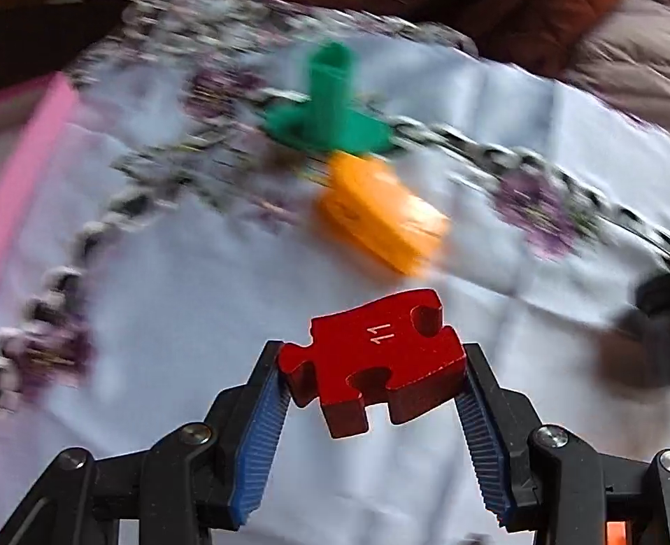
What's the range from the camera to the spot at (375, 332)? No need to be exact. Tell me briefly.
Depth: 4 inches.

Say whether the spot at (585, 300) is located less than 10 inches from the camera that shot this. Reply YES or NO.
YES

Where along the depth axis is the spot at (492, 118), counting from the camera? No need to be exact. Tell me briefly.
Roughly 11 inches from the viewpoint.

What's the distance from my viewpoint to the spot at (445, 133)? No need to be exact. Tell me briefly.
Looks like 10 inches.

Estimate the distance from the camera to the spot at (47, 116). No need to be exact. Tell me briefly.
9 inches or so.

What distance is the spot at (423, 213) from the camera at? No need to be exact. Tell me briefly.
Close to 8 inches.

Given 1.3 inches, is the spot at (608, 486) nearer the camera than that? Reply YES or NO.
NO

